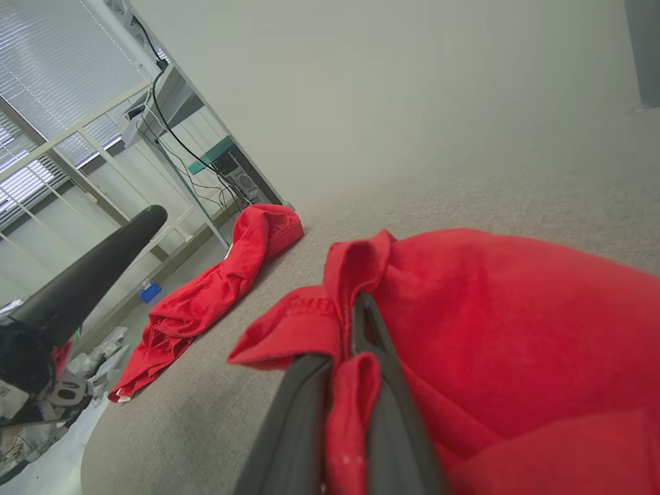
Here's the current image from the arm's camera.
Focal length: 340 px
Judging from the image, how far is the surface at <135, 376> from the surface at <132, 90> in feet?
~8.2 ft
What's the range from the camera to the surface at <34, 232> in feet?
~6.8 ft
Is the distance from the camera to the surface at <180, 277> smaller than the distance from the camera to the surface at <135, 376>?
no
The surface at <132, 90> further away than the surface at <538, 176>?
yes
